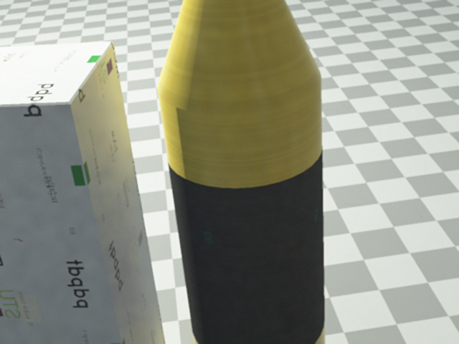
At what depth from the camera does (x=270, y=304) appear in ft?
1.085

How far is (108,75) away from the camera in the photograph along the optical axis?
0.297m

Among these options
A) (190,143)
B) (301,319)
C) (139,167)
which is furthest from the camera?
(139,167)

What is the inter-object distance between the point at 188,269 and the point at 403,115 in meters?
0.408

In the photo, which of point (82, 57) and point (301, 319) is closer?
point (82, 57)

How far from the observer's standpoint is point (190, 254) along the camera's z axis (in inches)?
13.13

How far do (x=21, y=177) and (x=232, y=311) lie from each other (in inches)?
5.01

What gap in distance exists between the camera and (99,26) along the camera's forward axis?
1035 millimetres

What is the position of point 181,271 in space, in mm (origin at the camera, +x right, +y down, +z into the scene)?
(-35, 73, 491)

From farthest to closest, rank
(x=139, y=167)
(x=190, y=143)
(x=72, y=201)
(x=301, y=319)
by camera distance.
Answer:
(x=139, y=167), (x=301, y=319), (x=190, y=143), (x=72, y=201)

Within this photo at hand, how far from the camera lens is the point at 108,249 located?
0.291 metres

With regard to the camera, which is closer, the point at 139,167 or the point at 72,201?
the point at 72,201

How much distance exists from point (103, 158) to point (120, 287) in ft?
0.202

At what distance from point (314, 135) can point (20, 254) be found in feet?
0.455

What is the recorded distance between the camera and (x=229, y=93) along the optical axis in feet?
0.912

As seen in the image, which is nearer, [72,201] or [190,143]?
[72,201]

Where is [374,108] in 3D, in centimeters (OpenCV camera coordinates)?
(15.1, -6.6, 70.4)

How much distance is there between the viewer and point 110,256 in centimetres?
29.3

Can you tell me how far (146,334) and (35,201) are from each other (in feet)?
0.378

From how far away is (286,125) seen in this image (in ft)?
0.943

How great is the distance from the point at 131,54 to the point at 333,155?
397 mm

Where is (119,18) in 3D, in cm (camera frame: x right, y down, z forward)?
(-17.4, -24.2, 106.3)

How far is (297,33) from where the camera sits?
0.962 feet
